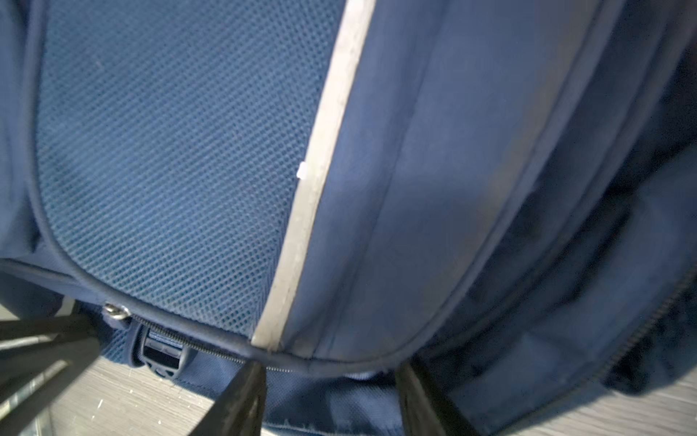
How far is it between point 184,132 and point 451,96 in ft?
0.25

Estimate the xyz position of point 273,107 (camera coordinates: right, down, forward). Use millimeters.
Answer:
(-17, -29, 68)

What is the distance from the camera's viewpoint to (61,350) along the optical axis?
0.450ft

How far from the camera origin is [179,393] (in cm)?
19.4

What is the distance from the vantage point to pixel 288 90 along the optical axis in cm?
6.7

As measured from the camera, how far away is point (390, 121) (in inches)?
2.53

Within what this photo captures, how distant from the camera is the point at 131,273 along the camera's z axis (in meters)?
0.09

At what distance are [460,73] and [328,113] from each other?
3.4 centimetres

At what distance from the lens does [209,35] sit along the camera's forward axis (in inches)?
2.78

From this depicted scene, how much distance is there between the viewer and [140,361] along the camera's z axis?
15.3 cm

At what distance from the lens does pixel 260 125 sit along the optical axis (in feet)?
0.23

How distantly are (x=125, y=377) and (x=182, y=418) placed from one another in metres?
0.07

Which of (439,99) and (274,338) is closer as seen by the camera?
(439,99)

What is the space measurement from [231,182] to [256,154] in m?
0.01

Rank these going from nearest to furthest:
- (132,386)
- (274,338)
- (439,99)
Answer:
(439,99)
(274,338)
(132,386)

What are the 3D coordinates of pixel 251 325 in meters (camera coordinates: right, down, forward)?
(-0.028, 0.034, 0.083)

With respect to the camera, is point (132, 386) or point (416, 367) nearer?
point (416, 367)
